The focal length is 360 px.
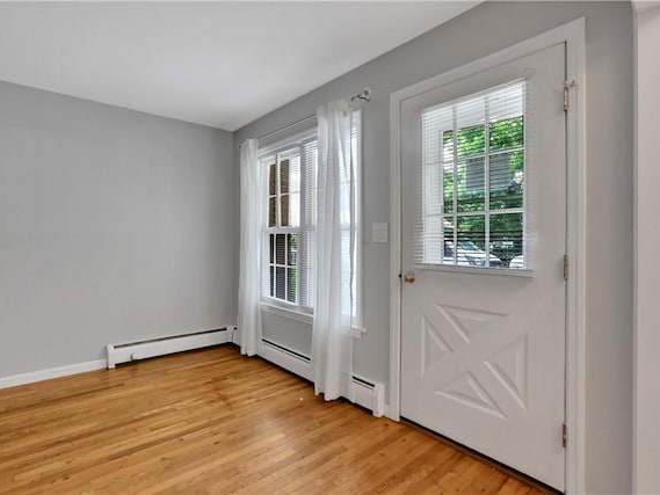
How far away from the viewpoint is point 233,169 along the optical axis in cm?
440

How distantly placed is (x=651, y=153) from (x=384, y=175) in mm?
1432

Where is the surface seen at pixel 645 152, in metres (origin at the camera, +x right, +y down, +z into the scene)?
(1.25, -0.38, 1.42)

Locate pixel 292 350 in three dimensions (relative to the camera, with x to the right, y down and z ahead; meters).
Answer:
(-0.35, 0.98, 3.43)

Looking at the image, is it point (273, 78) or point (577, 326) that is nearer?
point (577, 326)

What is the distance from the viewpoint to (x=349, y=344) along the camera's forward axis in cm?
273

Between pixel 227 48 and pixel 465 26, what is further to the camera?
pixel 227 48

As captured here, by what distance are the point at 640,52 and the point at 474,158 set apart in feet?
2.54

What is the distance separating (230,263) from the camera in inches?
173

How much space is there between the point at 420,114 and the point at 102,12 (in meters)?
1.98

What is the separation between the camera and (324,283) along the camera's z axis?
2848 millimetres

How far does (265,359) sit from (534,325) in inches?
106

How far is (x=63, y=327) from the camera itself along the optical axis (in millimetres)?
3321

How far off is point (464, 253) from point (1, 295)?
3684 millimetres

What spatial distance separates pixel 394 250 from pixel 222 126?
2859 mm

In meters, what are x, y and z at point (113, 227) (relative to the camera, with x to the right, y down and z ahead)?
(-2.14, -0.19, 3.57)

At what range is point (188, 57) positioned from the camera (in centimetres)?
261

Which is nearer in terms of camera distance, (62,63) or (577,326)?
(577,326)

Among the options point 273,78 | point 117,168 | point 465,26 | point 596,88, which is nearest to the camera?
point 596,88

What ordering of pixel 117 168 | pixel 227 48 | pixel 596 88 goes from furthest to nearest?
pixel 117 168 > pixel 227 48 > pixel 596 88

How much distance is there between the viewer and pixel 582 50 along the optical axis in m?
1.63

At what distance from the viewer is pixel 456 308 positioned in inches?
83.5

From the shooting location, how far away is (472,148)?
2.03 m
